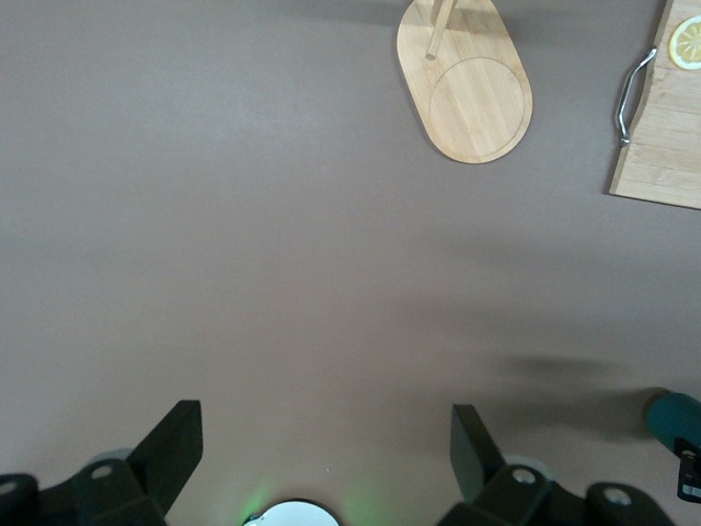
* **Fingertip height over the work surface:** 436 mm
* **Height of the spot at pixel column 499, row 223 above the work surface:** 0 mm
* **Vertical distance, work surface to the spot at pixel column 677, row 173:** 16 mm
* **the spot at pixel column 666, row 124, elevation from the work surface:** 17 mm
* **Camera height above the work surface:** 581 mm
